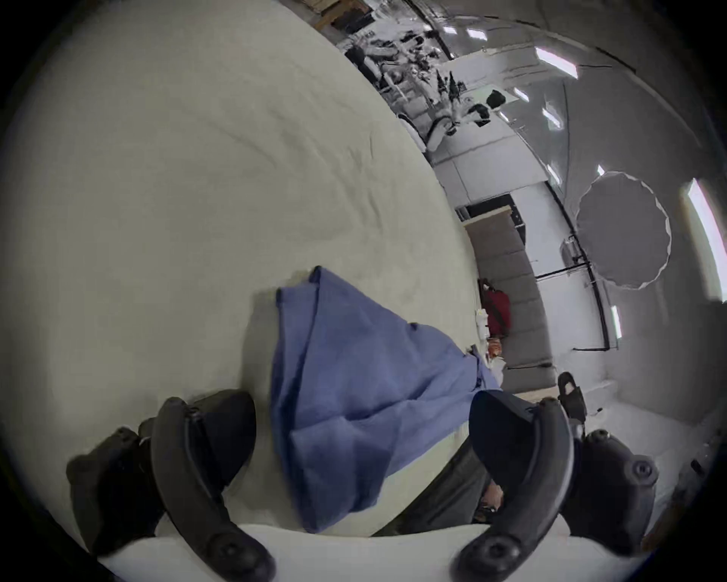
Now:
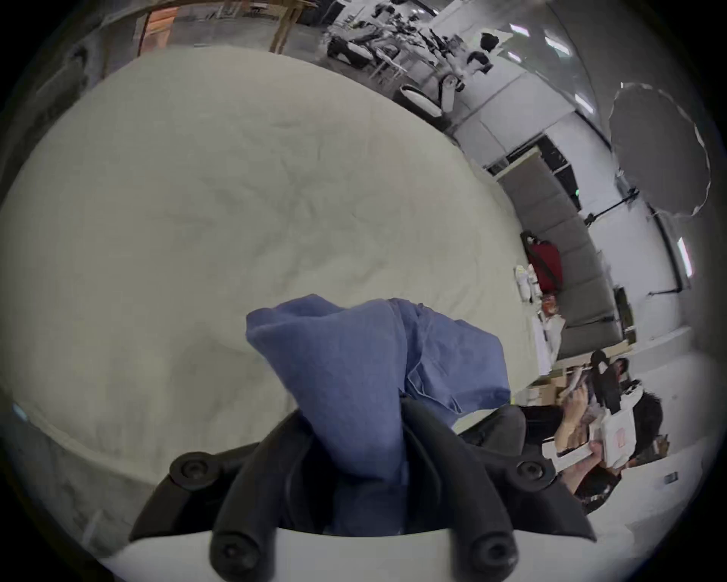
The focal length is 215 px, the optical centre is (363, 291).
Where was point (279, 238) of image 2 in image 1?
[337, 213]
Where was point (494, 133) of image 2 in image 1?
[465, 181]
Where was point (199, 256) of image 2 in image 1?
[233, 188]
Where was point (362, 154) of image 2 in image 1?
[393, 162]
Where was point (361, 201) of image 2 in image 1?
[397, 208]
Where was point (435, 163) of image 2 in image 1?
[433, 196]
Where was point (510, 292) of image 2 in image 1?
[473, 329]
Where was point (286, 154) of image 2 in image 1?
[340, 126]
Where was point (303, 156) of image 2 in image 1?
[354, 137]
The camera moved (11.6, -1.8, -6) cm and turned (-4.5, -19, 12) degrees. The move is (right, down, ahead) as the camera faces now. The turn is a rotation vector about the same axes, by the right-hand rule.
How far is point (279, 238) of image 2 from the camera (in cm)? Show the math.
In image 1: (337, 213)
Lens distortion: small
With the camera's turn undone = (337, 213) rotated by (4.5, 19, -12) degrees = (391, 193)
Shift in x = 391 - 279 = 112 px
Pixels from centre = 391 - 363 = 28 px
Depth = (focal length * move right - pixels from centre * move ahead) / shift = (215 * 11.6 - 28 * (-6)) / 112 = (2494 - (-168)) / 112 = 2662 / 112 = 23.8 cm
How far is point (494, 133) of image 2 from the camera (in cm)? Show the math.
In image 1: (465, 181)
Lens distortion: too large to triangulate
Depth ~ 197.0 cm
